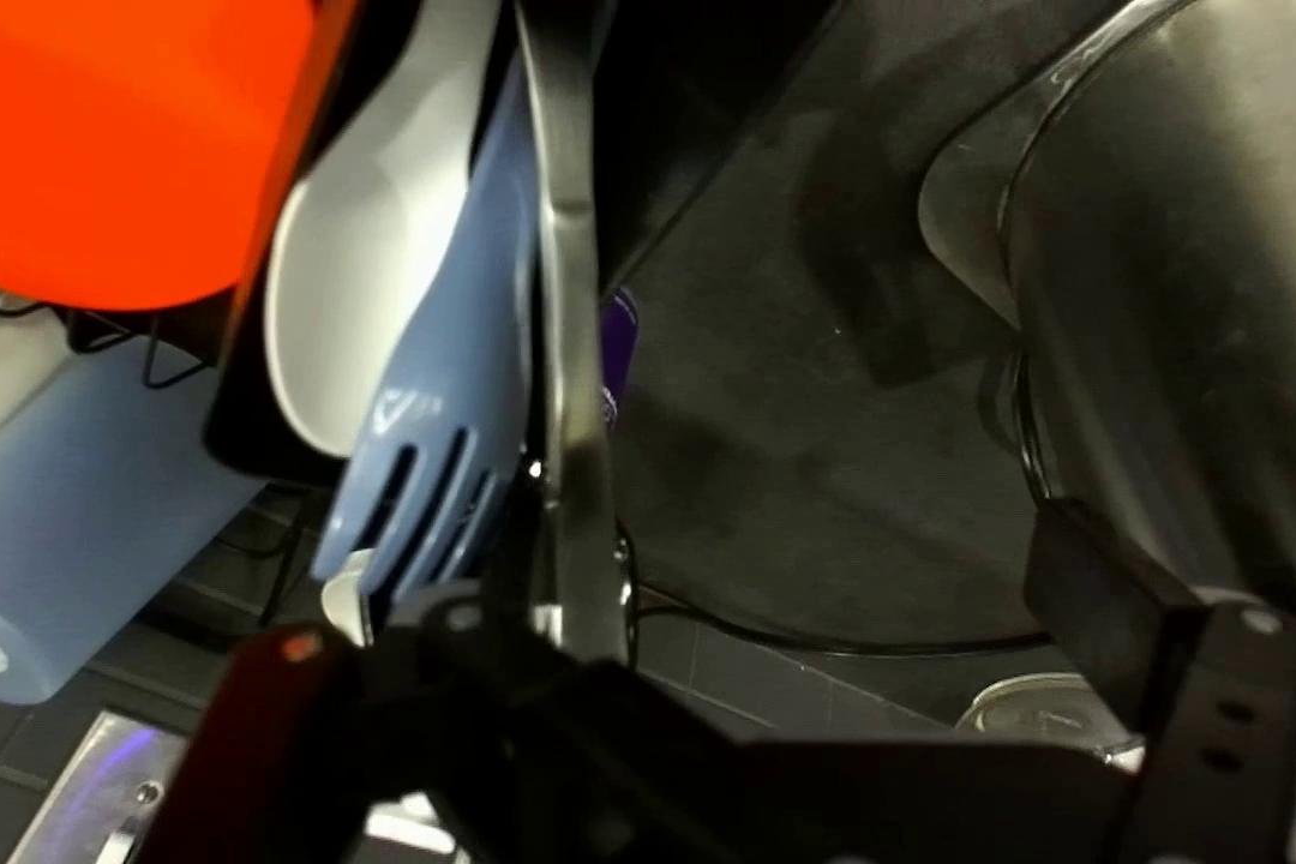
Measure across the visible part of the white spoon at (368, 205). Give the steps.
Real span ≈ 2.5 cm
Endpoints: (306, 176), (448, 244)
Span in pixels = sqrt((448 - 306)^2 + (244 - 176)^2) = 157 px
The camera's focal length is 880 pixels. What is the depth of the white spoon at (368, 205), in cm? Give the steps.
Depth = focal length * real span / span in pixels = 880 * 2.5 / 157 = 14.0 cm
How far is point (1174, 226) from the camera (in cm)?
20.1
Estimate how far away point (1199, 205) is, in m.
0.199
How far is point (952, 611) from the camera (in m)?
0.480
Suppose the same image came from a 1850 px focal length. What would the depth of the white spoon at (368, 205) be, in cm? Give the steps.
Depth = focal length * real span / span in pixels = 1850 * 2.5 / 157 = 29.5 cm
